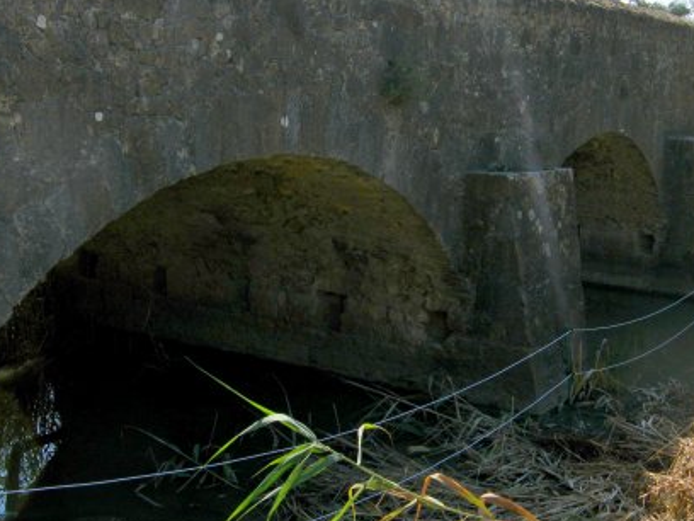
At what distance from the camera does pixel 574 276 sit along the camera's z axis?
733 cm

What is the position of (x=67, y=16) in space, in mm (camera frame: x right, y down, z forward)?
(-1082, -944, 3953)

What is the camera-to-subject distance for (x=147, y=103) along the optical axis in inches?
172

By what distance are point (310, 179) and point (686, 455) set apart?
2716 mm

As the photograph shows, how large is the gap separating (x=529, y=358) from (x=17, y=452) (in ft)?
11.0

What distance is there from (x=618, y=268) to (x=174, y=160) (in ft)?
24.4

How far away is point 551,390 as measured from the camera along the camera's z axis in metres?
6.89

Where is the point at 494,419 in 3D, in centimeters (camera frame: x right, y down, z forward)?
(94, 102, 652)

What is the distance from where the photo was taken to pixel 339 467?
5.86 meters

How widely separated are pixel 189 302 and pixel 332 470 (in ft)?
8.92

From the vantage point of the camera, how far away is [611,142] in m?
9.73

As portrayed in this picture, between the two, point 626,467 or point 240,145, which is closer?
point 240,145

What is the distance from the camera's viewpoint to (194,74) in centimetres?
462

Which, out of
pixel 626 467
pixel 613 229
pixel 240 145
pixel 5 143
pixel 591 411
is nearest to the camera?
pixel 5 143

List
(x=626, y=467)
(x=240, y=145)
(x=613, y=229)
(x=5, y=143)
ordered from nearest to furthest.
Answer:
(x=5, y=143), (x=240, y=145), (x=626, y=467), (x=613, y=229)

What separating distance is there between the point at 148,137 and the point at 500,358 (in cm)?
336

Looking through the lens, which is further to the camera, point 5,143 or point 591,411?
point 591,411

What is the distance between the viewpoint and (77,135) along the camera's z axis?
405cm

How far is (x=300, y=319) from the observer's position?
301 inches

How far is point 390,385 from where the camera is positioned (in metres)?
7.37

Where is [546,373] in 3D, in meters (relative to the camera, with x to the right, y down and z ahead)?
(1.35, 0.77, 6.90)

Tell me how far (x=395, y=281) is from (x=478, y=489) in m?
1.97

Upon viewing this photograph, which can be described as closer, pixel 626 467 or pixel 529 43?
pixel 626 467
